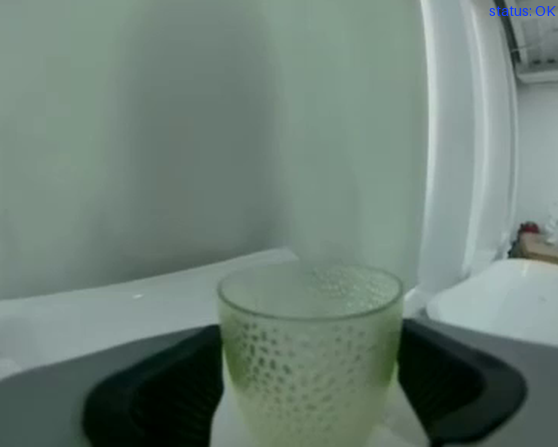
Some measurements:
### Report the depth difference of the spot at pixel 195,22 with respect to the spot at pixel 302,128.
-5.2 inches.

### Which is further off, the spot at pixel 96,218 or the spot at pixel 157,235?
The spot at pixel 157,235.

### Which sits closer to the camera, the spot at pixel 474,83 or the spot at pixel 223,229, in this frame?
The spot at pixel 223,229.

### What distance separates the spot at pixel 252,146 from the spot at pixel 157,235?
7.6 inches.

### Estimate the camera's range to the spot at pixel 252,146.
14.0 inches.

